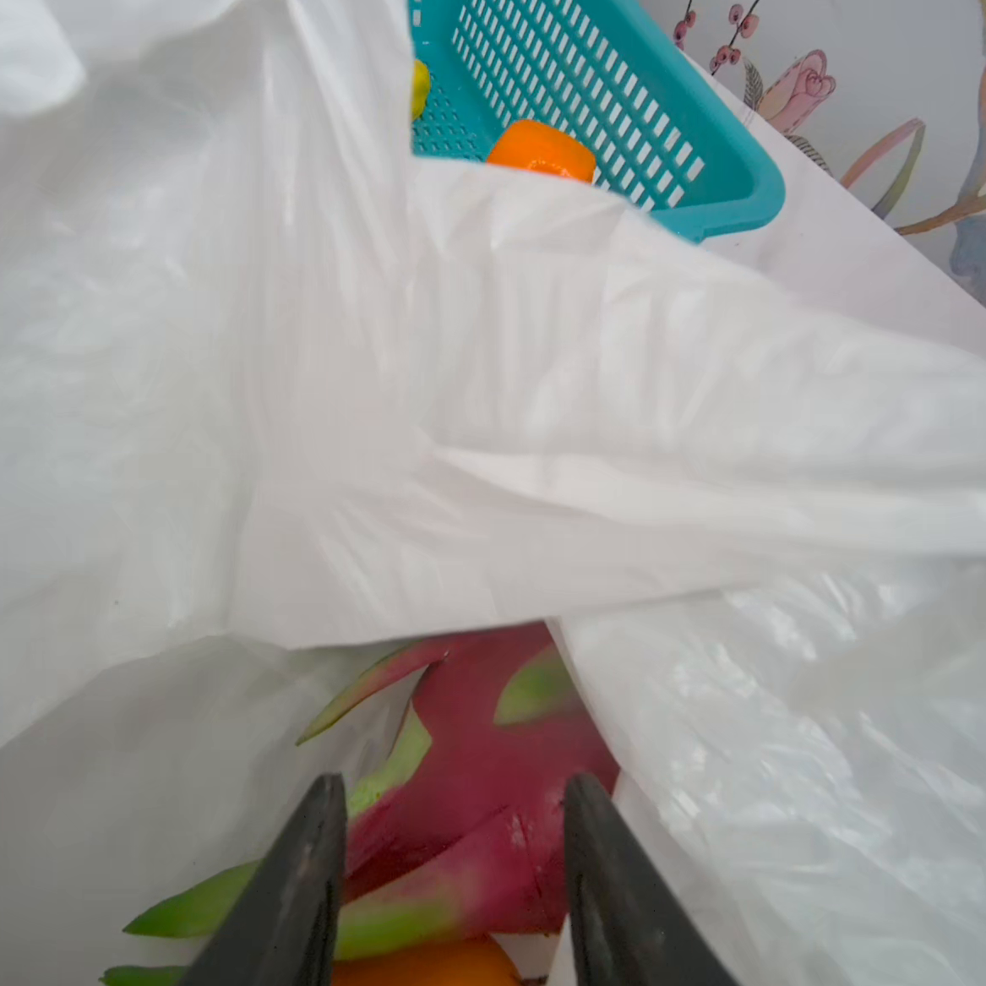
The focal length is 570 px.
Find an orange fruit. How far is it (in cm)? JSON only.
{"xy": [539, 149], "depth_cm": 28.4}
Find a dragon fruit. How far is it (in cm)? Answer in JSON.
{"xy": [454, 843], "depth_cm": 14.5}
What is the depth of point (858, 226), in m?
0.440
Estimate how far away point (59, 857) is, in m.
0.176
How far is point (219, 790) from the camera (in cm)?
19.2
